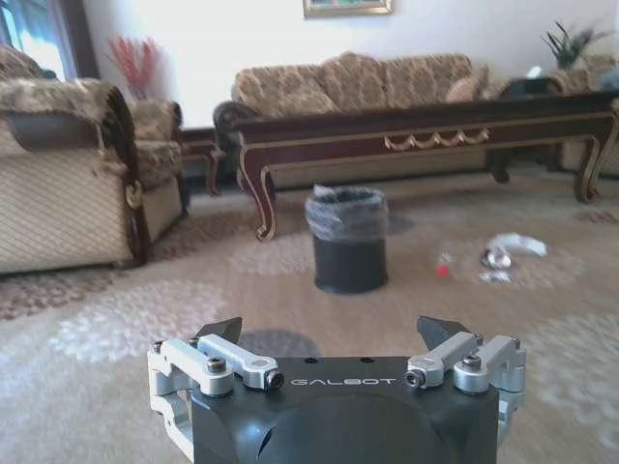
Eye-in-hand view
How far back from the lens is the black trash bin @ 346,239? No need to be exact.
Approx. 103 centimeters
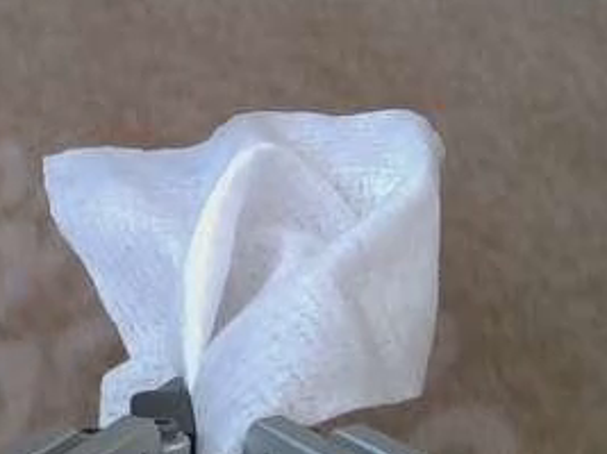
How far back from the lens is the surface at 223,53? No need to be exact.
Approx. 46 centimeters
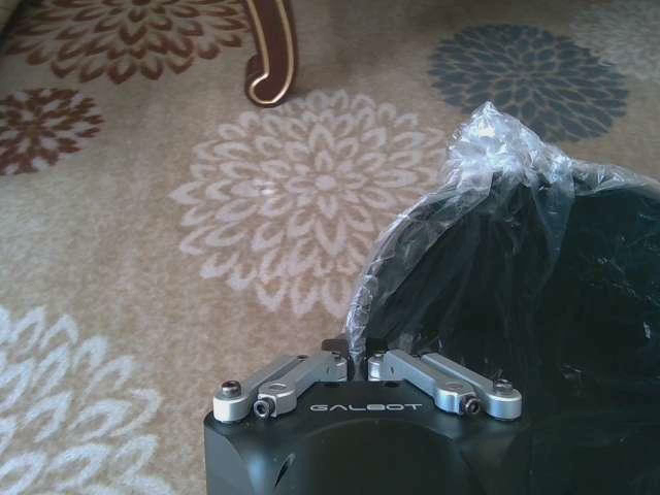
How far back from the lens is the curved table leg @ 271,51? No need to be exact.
Approx. 64 centimeters
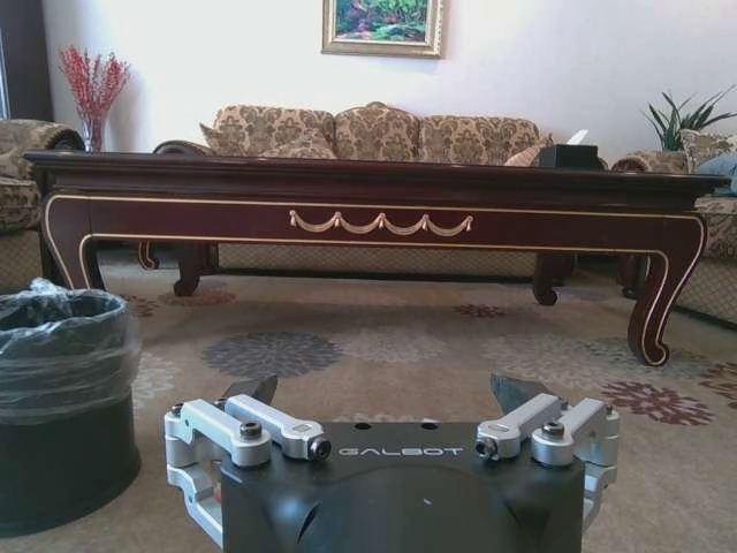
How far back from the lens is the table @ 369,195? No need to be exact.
Approx. 111 centimeters
